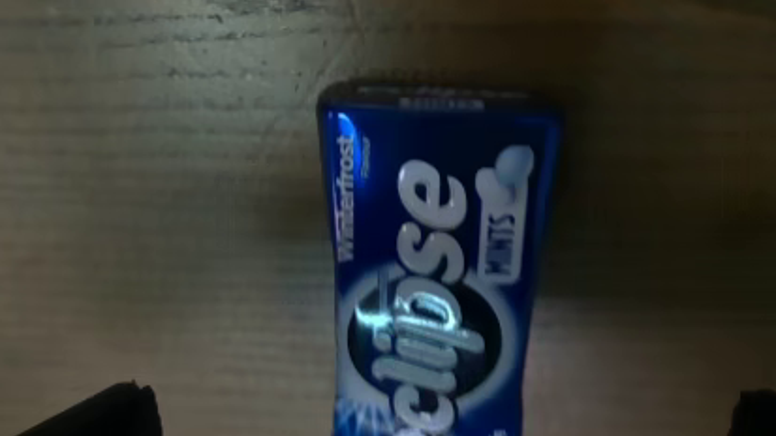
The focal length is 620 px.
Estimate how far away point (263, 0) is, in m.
0.110
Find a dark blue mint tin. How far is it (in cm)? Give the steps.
Location: (440, 155)
Edges: (336, 282), (533, 293)
Span in pixels = √((533 - 336)² + (293 - 282)²) = 197 px
Physical span ≈ 3.2 cm
Depth = focal length · physical span / span in pixels = 620 · 3.2 / 197 = 10.1 cm
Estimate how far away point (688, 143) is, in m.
0.118
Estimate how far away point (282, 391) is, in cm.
13.7
